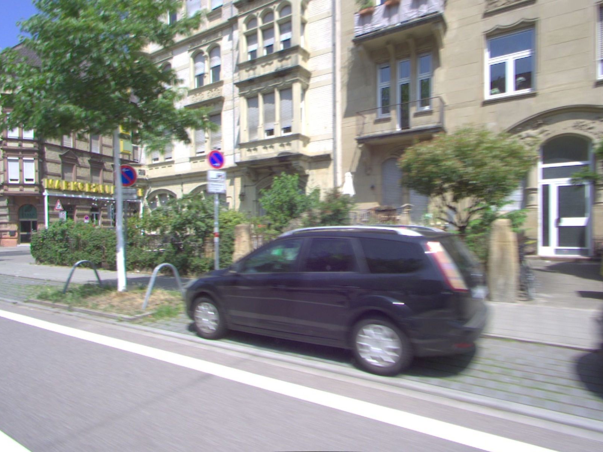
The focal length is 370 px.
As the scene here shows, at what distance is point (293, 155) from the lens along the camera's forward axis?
15.6 metres

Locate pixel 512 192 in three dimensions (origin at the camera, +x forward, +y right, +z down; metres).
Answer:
(7.40, 4.31, -0.66)

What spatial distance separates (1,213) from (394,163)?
123ft

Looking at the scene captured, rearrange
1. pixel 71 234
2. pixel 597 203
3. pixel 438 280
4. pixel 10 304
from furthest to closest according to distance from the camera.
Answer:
pixel 71 234
pixel 597 203
pixel 10 304
pixel 438 280

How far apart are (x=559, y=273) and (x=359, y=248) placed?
26.0 feet

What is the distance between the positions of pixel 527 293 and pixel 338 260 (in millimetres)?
5269

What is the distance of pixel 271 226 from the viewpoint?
41.9 ft

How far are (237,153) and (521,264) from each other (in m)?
14.4

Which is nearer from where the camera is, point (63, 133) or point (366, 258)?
point (366, 258)

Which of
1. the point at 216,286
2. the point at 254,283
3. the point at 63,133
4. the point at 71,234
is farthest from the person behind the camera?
the point at 71,234

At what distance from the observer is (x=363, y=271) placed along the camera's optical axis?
4.04 meters

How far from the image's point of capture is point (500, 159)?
24.4 feet

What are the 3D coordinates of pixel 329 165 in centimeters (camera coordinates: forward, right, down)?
(1575, 121, -248)

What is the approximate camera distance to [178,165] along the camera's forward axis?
843 inches

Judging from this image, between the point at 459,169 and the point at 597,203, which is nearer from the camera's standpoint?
the point at 459,169

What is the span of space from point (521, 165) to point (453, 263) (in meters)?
4.85

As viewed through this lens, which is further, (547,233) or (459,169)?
(547,233)

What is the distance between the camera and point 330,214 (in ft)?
31.7

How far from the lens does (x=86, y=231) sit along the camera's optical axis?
1603 centimetres

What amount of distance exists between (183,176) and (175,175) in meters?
0.59

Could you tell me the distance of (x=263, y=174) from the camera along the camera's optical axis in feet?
58.2

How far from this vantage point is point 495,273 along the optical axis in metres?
6.95

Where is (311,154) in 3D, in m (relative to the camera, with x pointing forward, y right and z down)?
(16.24, 0.44, -2.99)
